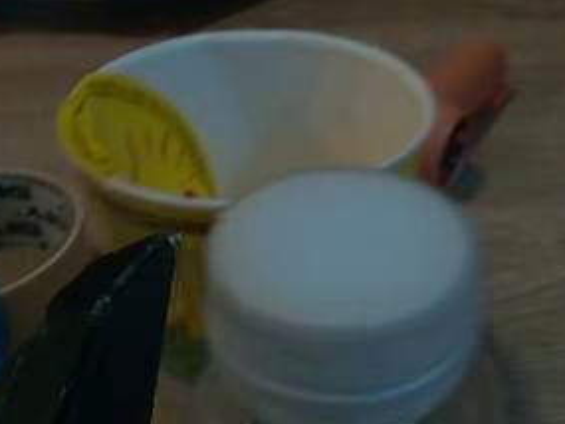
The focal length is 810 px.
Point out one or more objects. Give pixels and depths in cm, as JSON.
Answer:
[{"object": "white cap", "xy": [338, 407], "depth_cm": 9.7}, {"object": "yellow lid", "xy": [135, 133], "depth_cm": 21.1}]

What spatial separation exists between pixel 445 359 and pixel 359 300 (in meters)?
0.013

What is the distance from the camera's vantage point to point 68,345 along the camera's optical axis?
0.080 meters

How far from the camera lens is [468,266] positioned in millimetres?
99

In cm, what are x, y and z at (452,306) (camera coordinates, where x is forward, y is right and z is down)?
(9.5, 2.0, 1.1)

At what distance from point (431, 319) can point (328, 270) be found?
0.014 m

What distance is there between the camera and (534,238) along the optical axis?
0.974ft

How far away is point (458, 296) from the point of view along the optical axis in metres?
0.096

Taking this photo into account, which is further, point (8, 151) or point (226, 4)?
point (226, 4)

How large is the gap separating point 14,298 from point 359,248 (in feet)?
0.537

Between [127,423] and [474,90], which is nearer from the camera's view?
[127,423]

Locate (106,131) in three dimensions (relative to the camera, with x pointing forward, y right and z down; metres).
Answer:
(0.204, -0.043, -0.020)

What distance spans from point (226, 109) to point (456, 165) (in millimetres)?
135

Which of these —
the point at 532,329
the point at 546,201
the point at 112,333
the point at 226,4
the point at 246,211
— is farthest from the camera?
the point at 226,4

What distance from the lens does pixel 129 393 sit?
9.0 centimetres

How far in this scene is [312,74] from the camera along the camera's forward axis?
237 mm

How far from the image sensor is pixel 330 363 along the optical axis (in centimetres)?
9.2

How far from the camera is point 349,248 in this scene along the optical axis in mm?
100
